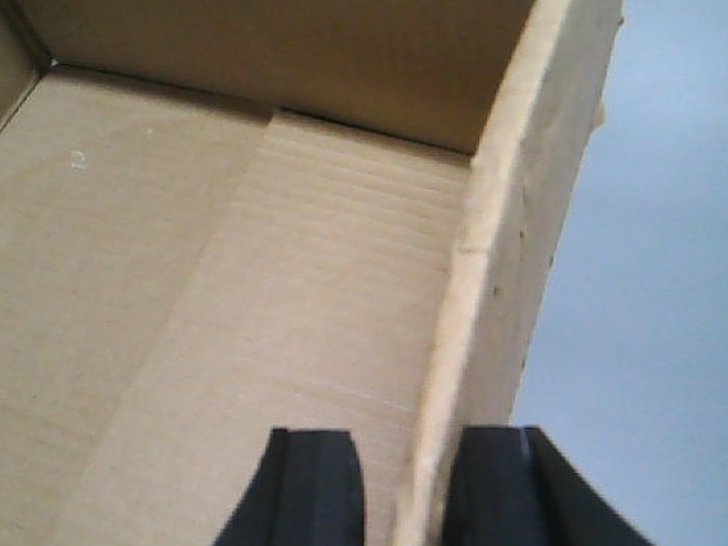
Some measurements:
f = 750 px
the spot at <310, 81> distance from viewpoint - 0.335 m
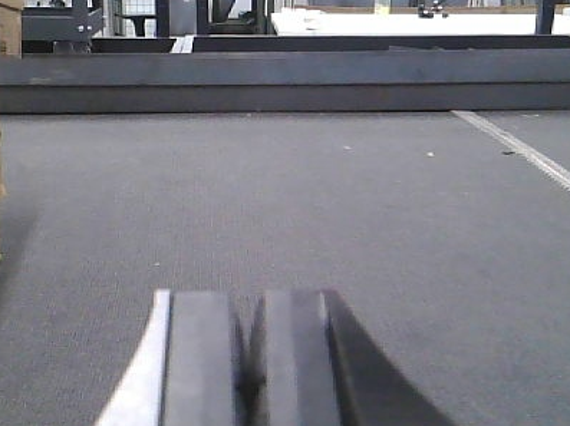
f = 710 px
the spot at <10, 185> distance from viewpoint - 0.715 m
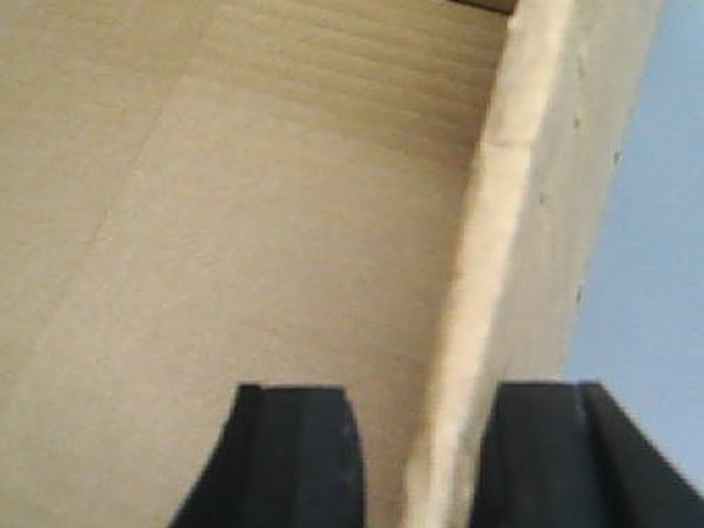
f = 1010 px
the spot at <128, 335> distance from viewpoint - 0.313 m
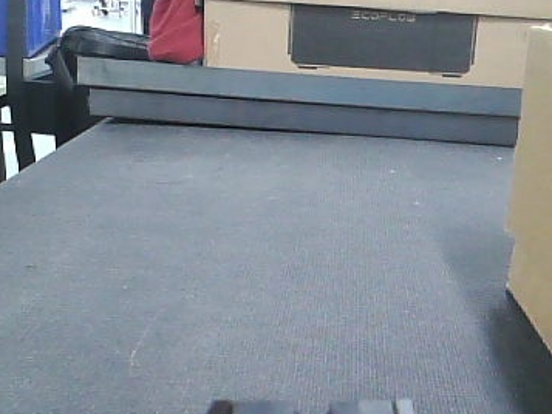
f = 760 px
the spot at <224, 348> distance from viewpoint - 0.459 m
